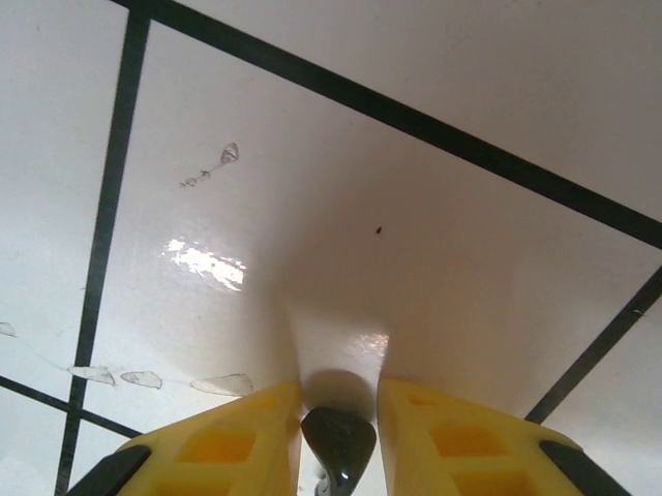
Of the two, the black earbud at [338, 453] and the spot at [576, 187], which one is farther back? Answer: the black earbud at [338, 453]
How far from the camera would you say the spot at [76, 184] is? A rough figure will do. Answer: 0.08 m
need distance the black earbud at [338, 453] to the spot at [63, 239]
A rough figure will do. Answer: 0.07 m
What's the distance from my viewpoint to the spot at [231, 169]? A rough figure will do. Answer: 0.07 m
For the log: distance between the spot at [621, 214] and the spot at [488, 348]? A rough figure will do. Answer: 0.03 m
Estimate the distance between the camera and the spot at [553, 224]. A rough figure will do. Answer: 0.07 m
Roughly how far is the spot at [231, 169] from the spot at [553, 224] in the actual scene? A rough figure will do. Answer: 0.06 m
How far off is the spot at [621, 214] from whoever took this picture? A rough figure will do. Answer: 0.07 m
